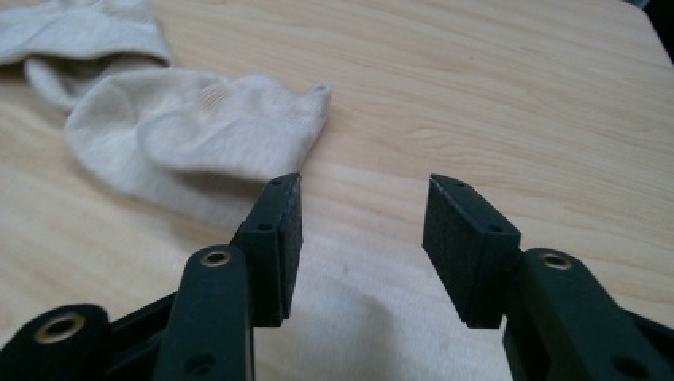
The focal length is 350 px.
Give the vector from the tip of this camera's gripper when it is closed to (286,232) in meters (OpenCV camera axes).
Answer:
(-0.020, 0.003, -0.033)

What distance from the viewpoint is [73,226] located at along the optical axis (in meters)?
0.129

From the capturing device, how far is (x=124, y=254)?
4.91 inches

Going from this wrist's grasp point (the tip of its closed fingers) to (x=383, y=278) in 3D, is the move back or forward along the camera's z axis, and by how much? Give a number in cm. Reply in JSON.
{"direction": "forward", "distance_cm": 1.9}

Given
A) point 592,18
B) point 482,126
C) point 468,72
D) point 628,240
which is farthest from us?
point 592,18

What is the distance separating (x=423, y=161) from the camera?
174 millimetres

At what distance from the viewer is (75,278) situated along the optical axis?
11.8 centimetres

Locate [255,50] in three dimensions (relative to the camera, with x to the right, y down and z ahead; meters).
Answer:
(-0.051, -0.089, 0.218)

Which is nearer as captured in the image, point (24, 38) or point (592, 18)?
point (24, 38)

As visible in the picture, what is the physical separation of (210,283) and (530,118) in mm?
211

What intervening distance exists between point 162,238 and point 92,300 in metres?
0.029

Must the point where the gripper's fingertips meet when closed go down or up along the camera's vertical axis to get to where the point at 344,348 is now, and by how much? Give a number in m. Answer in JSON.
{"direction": "down", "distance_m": 0.046}

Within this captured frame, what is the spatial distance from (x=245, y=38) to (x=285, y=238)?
19.1 centimetres

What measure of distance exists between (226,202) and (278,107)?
0.173 feet

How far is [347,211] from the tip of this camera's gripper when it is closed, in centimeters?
3.7

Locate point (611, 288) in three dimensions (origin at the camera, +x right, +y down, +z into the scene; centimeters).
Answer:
(11.4, 4.1, 14.2)

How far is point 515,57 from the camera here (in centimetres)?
25.4

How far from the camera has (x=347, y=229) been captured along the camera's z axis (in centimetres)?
14.3

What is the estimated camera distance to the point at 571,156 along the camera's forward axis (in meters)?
0.191

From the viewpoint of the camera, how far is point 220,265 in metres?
0.066

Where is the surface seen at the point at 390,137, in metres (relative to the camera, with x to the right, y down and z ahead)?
(0.028, -0.028, 0.181)

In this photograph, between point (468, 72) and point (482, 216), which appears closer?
point (482, 216)

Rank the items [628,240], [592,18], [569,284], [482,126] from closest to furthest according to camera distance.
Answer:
1. [569,284]
2. [628,240]
3. [482,126]
4. [592,18]

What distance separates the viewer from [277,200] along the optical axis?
0.086m

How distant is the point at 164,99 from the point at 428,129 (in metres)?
0.135

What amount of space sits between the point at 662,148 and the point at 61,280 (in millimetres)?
307

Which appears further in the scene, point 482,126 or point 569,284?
point 482,126
